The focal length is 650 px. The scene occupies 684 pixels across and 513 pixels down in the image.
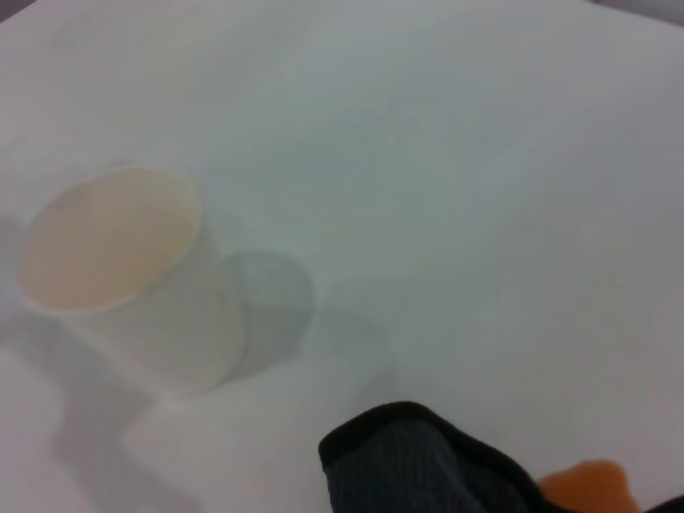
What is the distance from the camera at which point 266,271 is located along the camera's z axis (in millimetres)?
335

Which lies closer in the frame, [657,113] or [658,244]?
[658,244]

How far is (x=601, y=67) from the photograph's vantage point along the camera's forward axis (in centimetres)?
37.1

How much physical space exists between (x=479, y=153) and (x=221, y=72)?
20.7 cm

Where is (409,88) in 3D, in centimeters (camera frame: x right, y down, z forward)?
(3.7, -10.5, 40.0)

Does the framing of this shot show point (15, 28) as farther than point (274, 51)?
Yes

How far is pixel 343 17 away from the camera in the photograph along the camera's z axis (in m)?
0.466

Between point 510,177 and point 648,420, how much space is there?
14.0cm

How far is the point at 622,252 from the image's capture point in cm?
29.4

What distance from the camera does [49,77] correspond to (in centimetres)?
51.1

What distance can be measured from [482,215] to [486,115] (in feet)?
0.246

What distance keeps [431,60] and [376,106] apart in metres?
0.050

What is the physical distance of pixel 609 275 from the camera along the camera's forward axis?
0.945 feet

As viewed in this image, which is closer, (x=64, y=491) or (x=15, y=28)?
(x=64, y=491)

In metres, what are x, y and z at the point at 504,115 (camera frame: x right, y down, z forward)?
(0.088, -0.080, 0.366)

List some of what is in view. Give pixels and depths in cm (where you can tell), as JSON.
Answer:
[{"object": "stain", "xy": [590, 487], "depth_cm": 23.2}, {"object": "rag", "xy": [423, 465]}]

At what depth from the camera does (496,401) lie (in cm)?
26.4

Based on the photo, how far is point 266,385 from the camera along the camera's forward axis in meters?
0.293
